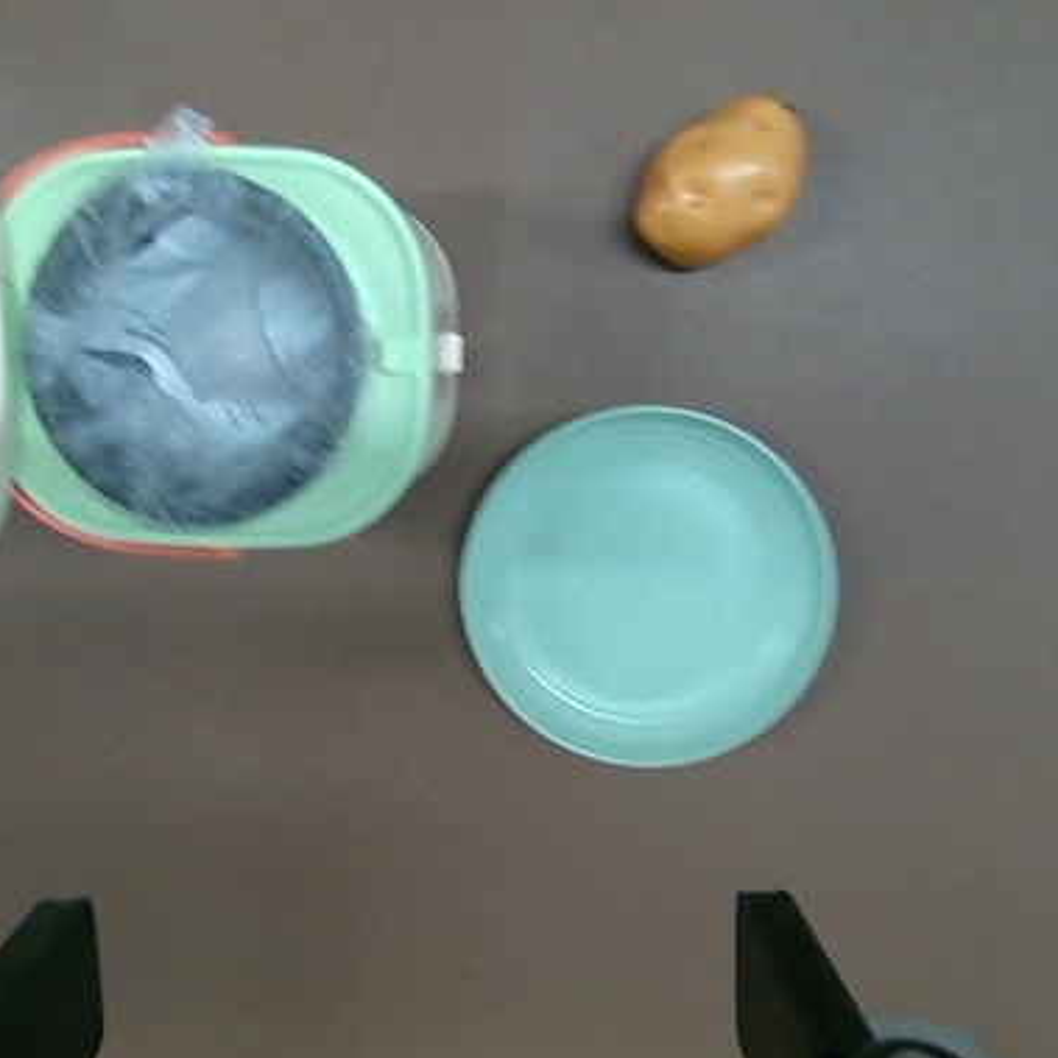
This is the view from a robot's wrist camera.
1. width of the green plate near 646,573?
20.1 cm
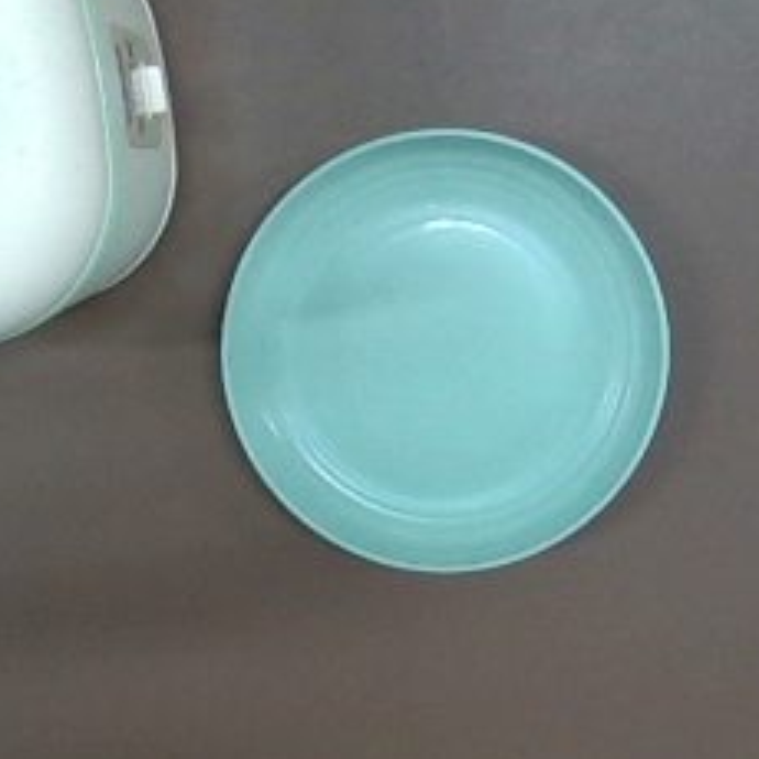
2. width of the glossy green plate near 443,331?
19.8 cm
